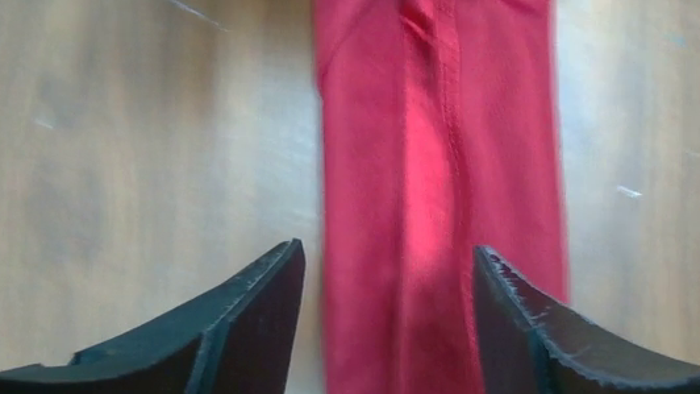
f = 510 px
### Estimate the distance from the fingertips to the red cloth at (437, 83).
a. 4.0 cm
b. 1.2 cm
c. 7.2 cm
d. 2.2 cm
c

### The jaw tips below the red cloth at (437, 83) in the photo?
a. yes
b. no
a

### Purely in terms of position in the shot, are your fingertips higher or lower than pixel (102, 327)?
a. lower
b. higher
b

